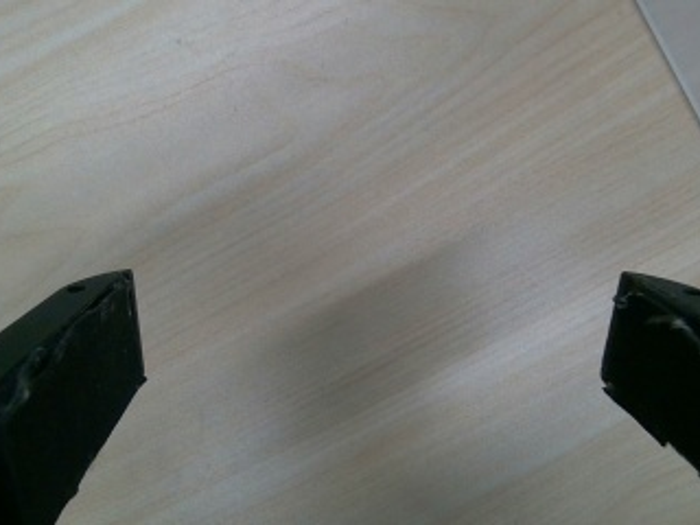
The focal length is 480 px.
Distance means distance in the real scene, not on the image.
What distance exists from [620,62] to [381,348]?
0.114 meters

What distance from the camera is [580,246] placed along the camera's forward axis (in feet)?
0.485

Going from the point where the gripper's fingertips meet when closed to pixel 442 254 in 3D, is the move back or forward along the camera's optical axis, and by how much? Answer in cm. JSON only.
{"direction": "forward", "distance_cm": 3.3}

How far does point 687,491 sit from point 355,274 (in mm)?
122

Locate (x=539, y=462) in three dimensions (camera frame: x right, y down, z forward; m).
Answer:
(0.058, 0.062, 0.148)

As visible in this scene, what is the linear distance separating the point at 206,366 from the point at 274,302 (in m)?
0.029

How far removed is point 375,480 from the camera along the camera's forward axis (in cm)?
14.7

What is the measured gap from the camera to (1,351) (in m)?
0.062

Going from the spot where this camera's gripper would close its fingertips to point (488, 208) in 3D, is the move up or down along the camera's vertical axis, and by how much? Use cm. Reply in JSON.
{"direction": "up", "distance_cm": 2.4}

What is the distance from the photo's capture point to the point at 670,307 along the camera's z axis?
7.7cm

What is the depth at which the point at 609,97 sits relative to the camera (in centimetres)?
14.8

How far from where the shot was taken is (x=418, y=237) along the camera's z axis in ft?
0.480

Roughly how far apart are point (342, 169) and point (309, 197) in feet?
0.043

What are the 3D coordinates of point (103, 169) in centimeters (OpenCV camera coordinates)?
(-7.6, -2.9, 14.3)

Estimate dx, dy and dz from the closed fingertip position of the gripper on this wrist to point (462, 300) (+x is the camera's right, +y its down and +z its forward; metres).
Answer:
(0.030, 0.004, 0.033)

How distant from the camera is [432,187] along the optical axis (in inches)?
5.76

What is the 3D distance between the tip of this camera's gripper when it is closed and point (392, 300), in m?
0.034

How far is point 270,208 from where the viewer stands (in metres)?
0.145

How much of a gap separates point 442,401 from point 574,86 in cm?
10.4

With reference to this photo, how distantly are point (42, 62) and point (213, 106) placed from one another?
0.055 m

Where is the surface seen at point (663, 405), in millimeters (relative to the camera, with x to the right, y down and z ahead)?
(51, 23, 79)

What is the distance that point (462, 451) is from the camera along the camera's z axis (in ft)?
0.485
